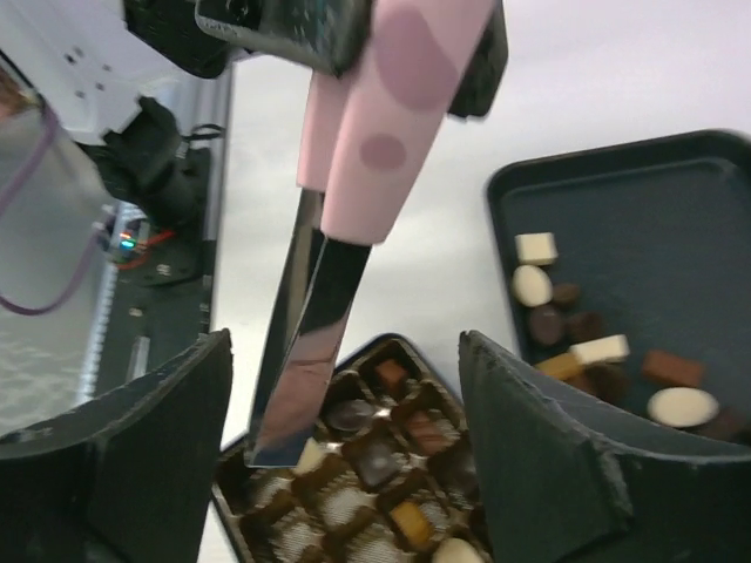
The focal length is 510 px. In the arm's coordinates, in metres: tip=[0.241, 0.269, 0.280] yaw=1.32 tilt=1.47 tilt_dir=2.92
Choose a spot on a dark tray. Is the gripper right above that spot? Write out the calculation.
Dark tray: at (695, 260)
Going straight down, the gripper lands at: (344, 340)
Offset right in the picture ≈ 0.242 m
Offset up in the picture ≈ 0.181 m
Picture right, in the arm's axes = (cos(yaw), sin(yaw)) = (cos(1.32), sin(1.32)) = (0.248, 0.969)
Picture up, in the arm's axes = (-sin(yaw), cos(yaw)) = (-0.969, 0.248)
Move = offset right × picture right + offset up × picture up = 0.242 × (0.248, 0.969) + 0.181 × (-0.969, 0.248) = (-0.115, 0.279) m
Goal = tip + move = (0.241, 0.269) + (-0.115, 0.279) = (0.126, 0.548) m
Distance to move = √((-0.115)² + 0.279²) = 0.302 m
Lined up (within 0.02 m)? 0.302 ≥ 0.02, so no
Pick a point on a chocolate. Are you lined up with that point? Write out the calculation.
Chocolate: at (671, 370)
Going straight down, the gripper lands at: (344, 340)
Offset right in the picture ≈ 0.189 m
Offset up in the picture ≈ 0.081 m (measured in the arm's xy plane; from this camera angle, the point appears below the landing spot)
Picture right, in the arm's axes = (cos(yaw), sin(yaw)) = (cos(1.32), sin(1.32)) = (0.248, 0.969)
Picture up, in the arm's axes = (-sin(yaw), cos(yaw)) = (-0.969, 0.248)
Move = offset right × picture right + offset up × picture up = 0.189 × (0.248, 0.969) + 0.081 × (-0.969, 0.248) = (-0.032, 0.203) m
Goal = tip + move = (0.241, 0.269) + (-0.032, 0.203) = (0.209, 0.472) m
Distance to move = √((-0.032)² + 0.203²) = 0.206 m
Lined up (within 0.02 m)? 0.206 ≥ 0.02, so no
